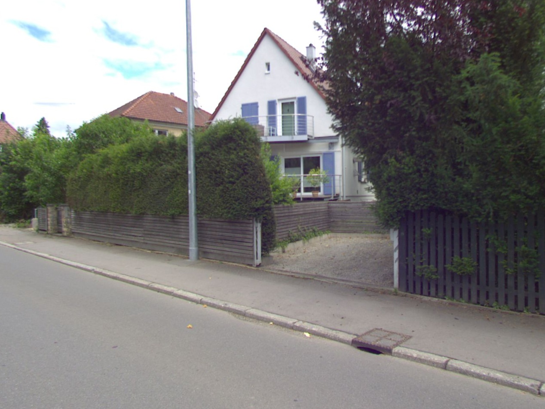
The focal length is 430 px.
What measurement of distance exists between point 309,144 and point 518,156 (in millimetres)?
17277

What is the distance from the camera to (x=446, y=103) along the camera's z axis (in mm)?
5534

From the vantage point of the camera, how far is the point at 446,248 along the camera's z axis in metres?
6.10

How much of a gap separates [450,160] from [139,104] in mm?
33377

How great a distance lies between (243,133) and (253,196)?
4.55ft

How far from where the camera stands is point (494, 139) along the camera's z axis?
16.9 ft

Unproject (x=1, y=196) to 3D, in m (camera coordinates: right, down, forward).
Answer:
(-16.36, -0.50, 26.95)

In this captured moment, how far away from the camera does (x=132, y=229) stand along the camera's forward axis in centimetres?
1314

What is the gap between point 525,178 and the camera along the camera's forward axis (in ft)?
16.4

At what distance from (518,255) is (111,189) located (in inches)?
458

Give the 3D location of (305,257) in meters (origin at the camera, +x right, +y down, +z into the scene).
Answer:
(0.78, 1.20, 10.04)

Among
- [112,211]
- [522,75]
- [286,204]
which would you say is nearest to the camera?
[522,75]

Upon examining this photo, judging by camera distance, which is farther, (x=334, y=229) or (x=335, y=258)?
(x=334, y=229)

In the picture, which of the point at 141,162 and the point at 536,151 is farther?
the point at 141,162

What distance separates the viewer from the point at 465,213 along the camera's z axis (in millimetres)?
6002

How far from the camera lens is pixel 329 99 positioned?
6959mm

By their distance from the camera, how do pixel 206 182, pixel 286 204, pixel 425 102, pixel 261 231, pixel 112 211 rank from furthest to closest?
pixel 112 211, pixel 286 204, pixel 206 182, pixel 261 231, pixel 425 102

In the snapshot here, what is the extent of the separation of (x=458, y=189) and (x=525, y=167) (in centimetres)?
86

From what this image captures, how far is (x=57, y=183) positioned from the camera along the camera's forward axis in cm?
1830

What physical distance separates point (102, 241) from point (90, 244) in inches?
16.5

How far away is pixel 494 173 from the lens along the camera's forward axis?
533 centimetres

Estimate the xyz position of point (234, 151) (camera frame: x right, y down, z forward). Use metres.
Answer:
(-0.82, -1.11, 9.30)

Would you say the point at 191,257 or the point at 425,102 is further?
the point at 191,257
